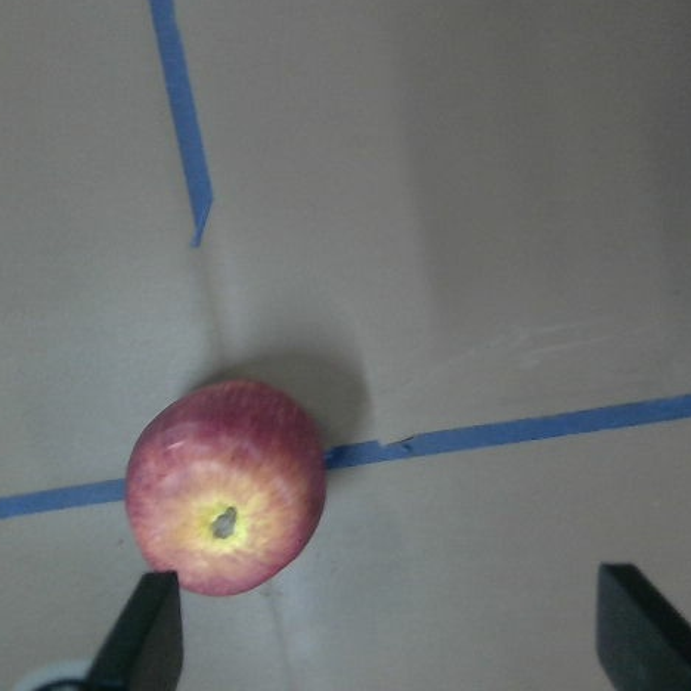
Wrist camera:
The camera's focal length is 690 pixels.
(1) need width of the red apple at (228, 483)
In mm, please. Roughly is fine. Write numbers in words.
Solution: Seventy-two millimetres
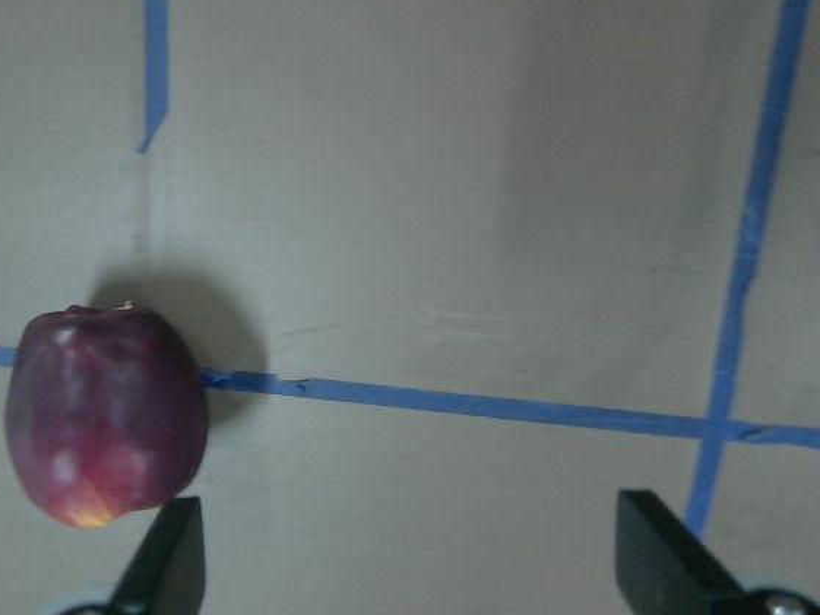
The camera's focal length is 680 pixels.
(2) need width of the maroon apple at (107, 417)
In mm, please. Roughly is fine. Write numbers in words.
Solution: Seventy-seven millimetres
